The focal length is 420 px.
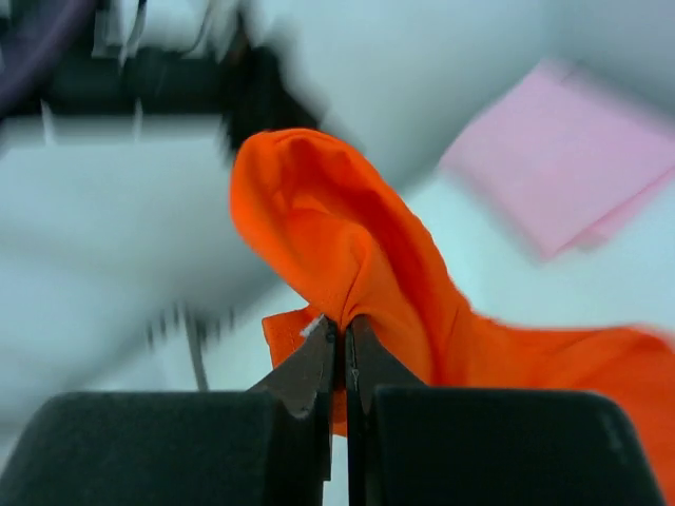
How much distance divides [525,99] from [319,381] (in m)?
0.585

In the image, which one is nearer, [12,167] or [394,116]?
[12,167]

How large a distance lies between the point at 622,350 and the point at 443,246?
9.00 inches

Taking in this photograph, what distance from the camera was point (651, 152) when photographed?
0.458 m

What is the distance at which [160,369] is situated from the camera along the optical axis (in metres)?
0.645

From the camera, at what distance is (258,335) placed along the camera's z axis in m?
0.611

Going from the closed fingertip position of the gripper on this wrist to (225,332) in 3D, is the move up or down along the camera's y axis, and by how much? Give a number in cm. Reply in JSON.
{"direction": "down", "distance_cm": 8.9}

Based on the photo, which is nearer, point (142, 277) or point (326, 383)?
point (326, 383)

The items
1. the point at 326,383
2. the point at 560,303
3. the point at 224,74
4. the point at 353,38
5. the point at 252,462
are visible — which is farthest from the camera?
the point at 353,38

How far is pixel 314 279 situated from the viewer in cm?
13.4

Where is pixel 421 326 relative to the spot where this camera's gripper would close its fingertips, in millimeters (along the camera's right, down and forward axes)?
(32, 2, 11)

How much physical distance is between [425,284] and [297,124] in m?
0.154

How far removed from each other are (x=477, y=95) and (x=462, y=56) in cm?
8.0

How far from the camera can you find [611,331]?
16.14 inches

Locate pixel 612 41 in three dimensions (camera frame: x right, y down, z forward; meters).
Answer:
(0.371, -0.302, 0.564)

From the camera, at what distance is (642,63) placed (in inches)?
21.27

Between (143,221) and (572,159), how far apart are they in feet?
1.877

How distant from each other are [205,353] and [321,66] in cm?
44.8

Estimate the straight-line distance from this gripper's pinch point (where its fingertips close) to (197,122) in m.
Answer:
0.185

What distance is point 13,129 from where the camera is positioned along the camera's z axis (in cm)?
21.1

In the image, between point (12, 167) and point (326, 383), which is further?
point (12, 167)

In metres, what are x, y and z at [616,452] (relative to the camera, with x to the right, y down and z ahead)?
(0.021, 0.015, 0.031)

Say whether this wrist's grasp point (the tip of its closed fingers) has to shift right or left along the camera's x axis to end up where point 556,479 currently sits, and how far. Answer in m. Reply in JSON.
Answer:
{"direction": "right", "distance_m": 0.018}

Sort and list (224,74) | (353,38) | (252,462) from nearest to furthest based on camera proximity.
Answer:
(252,462)
(224,74)
(353,38)

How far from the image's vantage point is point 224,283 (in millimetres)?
745

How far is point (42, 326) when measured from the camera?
653 millimetres

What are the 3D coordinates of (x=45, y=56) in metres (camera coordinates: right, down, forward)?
(-0.152, -0.105, 0.210)
